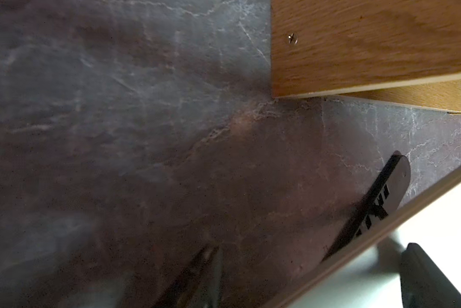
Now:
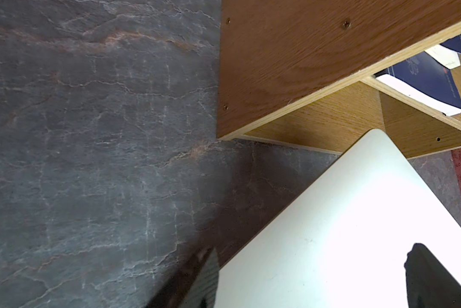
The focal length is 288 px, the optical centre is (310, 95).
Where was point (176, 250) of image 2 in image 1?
out of view
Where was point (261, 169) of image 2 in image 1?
[334, 141]
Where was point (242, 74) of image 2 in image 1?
out of view
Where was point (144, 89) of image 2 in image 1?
out of view
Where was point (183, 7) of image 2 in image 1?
out of view
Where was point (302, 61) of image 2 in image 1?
out of view
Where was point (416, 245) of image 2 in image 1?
on the gripper
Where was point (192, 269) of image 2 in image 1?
on the gripper
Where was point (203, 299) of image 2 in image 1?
on the gripper
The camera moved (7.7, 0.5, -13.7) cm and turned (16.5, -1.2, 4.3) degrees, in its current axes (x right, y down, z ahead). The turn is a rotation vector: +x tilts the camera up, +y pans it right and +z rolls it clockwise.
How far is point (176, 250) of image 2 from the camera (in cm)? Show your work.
In image 1: out of view, so can't triangulate
Estimated depth ≈ 22.9 cm
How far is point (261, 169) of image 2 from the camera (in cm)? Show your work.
In image 1: (334, 141)
Lens distortion: small
With the camera's turn undone = (334, 141) rotated by (-16.5, 1.2, -4.3) degrees = (350, 230)
Shift in x = 350 - 261 = 89 px
Pixels from centre = 350 - 310 = 40 px
Depth = (focal length * move right - pixels from centre * move ahead) / shift = (288 * 7.7 - 40 * (-13.7)) / 89 = (2217.6 - (-548)) / 89 = 2765.6 / 89 = 31.1 cm
